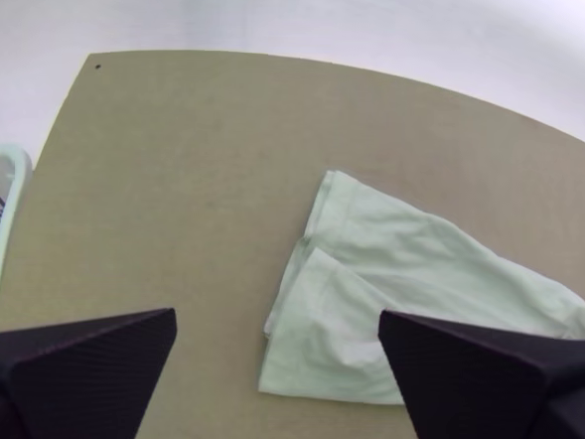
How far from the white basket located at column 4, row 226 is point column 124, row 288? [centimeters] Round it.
roughly 15 centimeters
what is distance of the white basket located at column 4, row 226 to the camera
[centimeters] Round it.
24 centimeters or so.
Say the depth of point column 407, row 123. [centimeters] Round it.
34 centimeters from the camera.
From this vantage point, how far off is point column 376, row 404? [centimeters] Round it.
The depth is 23 centimeters.
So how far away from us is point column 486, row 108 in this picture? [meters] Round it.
I'd say 0.38 meters.
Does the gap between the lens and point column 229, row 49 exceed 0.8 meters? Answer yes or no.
no
